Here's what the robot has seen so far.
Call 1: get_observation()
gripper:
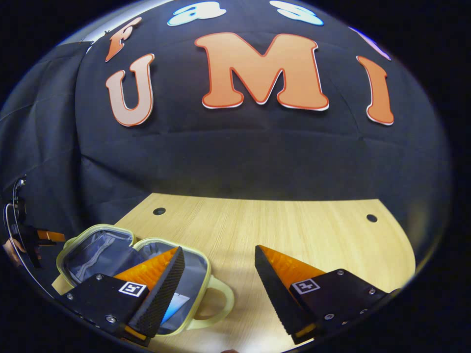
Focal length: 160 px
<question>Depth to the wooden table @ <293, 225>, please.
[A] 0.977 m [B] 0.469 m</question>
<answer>[B] 0.469 m</answer>
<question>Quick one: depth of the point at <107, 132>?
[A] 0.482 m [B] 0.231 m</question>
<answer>[A] 0.482 m</answer>
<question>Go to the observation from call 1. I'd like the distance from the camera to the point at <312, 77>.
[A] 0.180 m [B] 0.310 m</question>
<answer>[B] 0.310 m</answer>
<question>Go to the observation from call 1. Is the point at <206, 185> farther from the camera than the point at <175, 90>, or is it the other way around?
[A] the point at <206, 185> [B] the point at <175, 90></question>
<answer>[A] the point at <206, 185></answer>
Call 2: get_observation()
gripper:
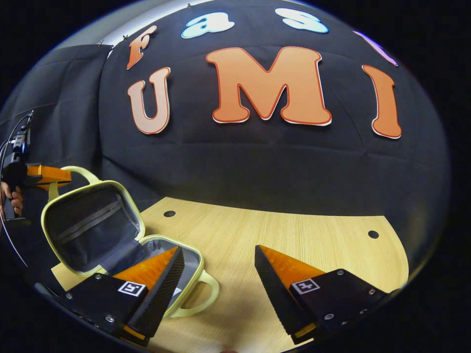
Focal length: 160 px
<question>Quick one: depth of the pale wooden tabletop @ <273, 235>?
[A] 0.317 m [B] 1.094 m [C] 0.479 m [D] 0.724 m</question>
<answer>[C] 0.479 m</answer>
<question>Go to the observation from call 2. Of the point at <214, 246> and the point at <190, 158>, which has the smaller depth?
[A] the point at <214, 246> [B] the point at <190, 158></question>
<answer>[A] the point at <214, 246></answer>
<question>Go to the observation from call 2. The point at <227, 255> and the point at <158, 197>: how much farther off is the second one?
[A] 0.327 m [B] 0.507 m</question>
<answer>[A] 0.327 m</answer>
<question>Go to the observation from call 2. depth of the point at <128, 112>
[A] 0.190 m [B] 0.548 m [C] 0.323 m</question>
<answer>[B] 0.548 m</answer>
